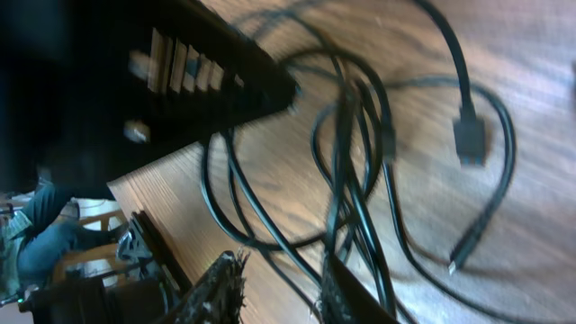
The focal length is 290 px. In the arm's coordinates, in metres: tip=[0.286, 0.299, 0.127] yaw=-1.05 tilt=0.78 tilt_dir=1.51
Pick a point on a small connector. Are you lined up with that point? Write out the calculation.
Small connector: at (469, 125)
Spot straight below the gripper: (413, 207)
Error right in the picture: about 0.033 m
Error up in the picture: about 0.054 m
Picture right, in the arm's axes = (cos(yaw), sin(yaw)) = (cos(-1.05), sin(-1.05)) = (0.498, -0.867)
Picture up, in the arm's axes = (-sin(yaw), cos(yaw)) = (0.867, 0.498)
Move = error right * picture right + error up * picture up = 0.033 * (0.498, -0.867) + 0.054 * (0.867, 0.498) = (0.063, -0.002) m
Goal = tip + move = (0.286, 0.299) + (0.063, -0.002) = (0.349, 0.297) m
Distance to move = sqrt(0.063^2 + (-0.002)^2) = 0.063 m
Lined up (within 0.02 m)? 0.063 >= 0.02, so no
